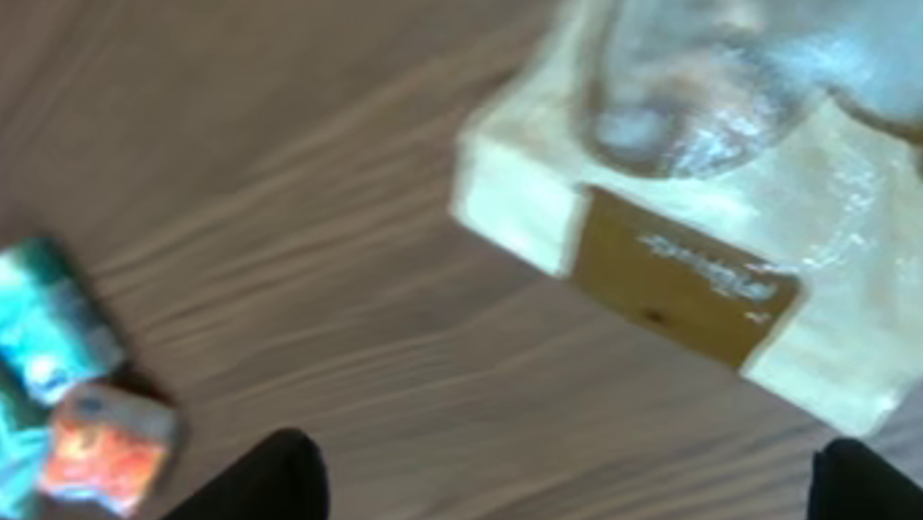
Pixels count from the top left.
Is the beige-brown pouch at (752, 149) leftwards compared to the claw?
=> no
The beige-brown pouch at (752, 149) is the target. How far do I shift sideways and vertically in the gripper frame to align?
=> right: 1.9 in; down: 1.1 in
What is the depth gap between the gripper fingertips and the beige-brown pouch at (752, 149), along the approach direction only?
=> around 5.9 in
